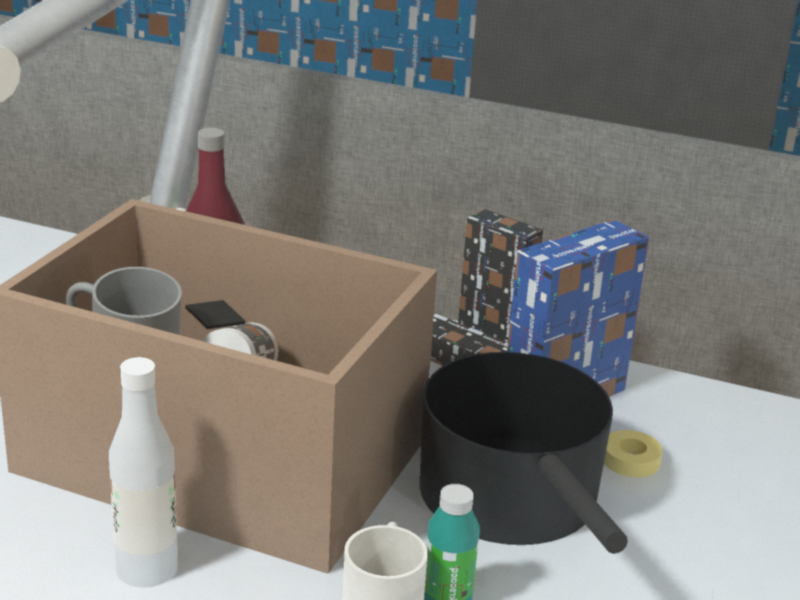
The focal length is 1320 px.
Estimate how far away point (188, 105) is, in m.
1.656
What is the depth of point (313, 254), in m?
1.455
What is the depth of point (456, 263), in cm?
198.0
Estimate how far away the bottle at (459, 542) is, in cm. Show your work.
Real size ~ 4.8 cm
Edges: (427, 540), (477, 544)
Size in the image = sqrt((477 - 427)**2 + (544 - 540)**2) = 50 px
Depth = focal length * real size / size in the image = 1320 * 4.8 / 50 = 126.7 cm
